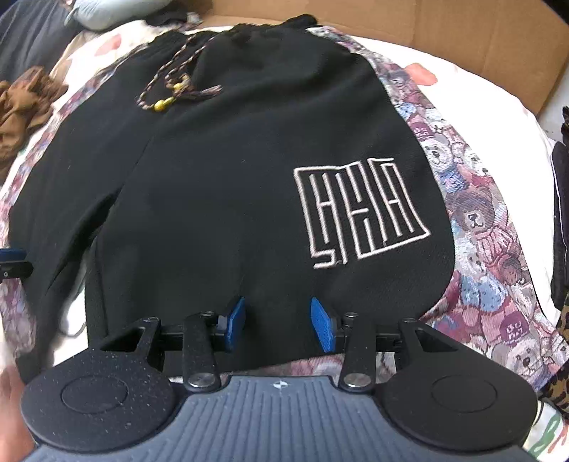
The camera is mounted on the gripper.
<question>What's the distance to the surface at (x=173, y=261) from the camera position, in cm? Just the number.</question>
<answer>16.3</answer>
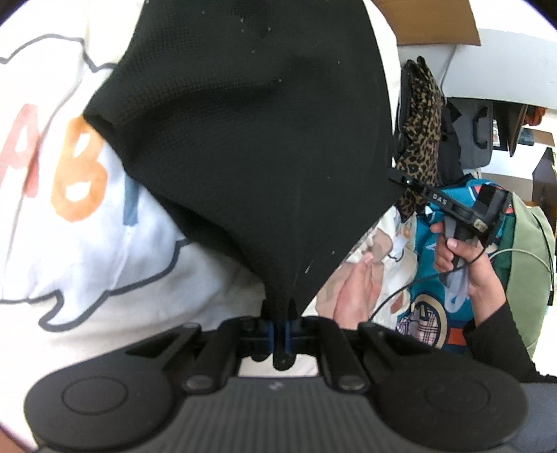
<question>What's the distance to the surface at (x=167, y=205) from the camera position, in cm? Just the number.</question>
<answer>12.9</answer>
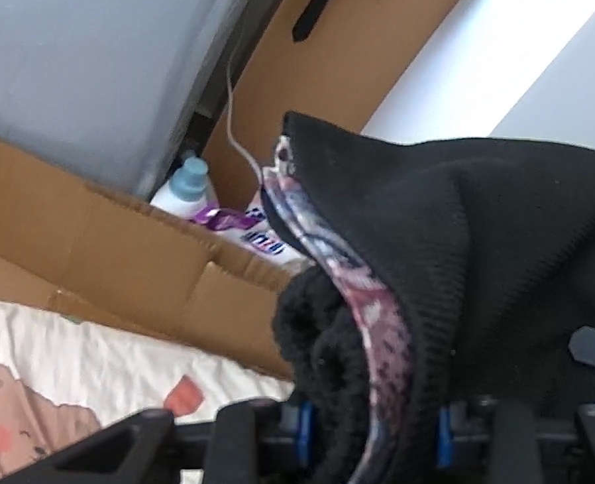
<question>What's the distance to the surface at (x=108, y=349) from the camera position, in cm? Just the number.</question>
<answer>68.0</answer>
